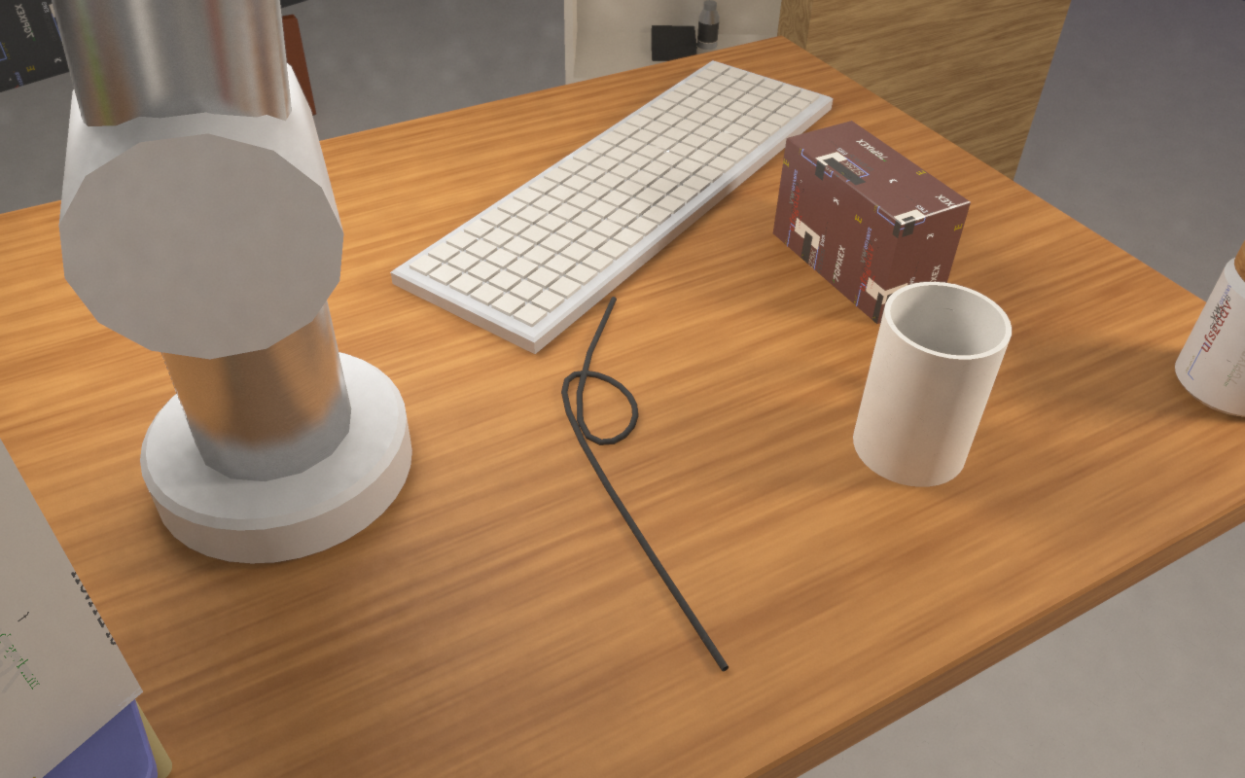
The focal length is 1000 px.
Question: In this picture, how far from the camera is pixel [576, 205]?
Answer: 770 mm

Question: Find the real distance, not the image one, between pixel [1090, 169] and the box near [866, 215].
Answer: 2224 mm

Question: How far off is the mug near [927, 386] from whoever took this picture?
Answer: 535 mm

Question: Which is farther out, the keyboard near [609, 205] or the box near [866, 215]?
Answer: The keyboard

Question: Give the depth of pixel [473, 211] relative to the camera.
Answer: 791 mm

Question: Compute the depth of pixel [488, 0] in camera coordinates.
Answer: 3321 mm

